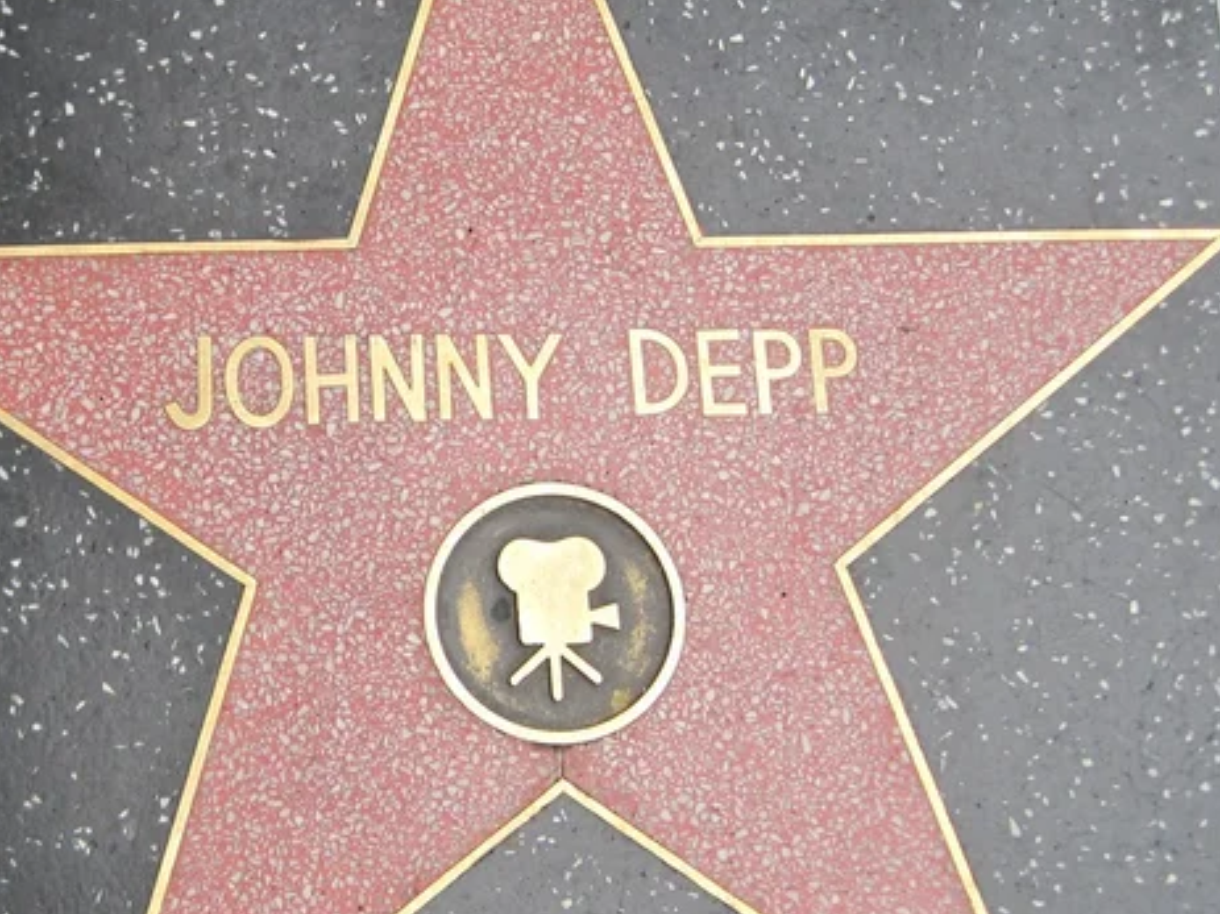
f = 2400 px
Q: what length is the film camera icon
Use m. Leave out the unit.
A: 0.09
Q: Looking at the film camera icon, how wide is it in m? Leave out the unit.
A: 0.06
Q: Quick check: width of the circular emblem border at 491,712 in m? Leave out the unit.
A: 0.16
Q: Calculate the distance from the circular emblem border at 491,712 to the film camera icon at 557,604. Use m. Leave out the unit.
A: 0.08
Q: How far does the film camera icon lie from the point of view of this shot in m? Leave out the unit.
A: 1.45
